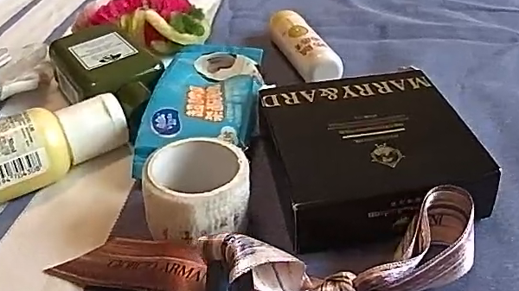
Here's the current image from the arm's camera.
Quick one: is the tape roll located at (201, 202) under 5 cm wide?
yes
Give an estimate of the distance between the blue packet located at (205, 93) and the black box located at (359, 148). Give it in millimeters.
It's about 72 mm.
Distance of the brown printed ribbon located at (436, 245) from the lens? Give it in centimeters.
14.8 cm from the camera.
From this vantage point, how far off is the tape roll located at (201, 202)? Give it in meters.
It's about 0.151 m away.
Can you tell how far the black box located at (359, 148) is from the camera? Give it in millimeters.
About 172 mm from the camera.
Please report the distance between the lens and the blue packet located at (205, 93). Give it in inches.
Depth: 8.5 in.
